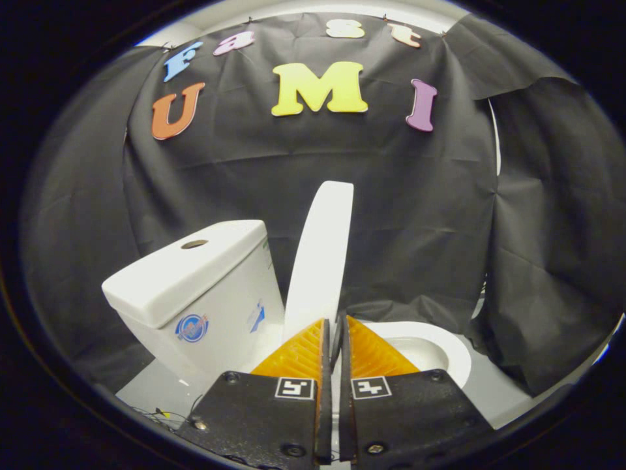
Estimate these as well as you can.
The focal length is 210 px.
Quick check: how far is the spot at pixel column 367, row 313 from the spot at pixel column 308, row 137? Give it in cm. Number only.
102.5

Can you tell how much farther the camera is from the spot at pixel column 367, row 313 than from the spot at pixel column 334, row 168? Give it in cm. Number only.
21.2

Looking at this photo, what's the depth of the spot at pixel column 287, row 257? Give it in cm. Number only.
99.5

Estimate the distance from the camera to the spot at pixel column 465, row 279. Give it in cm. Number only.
83.2

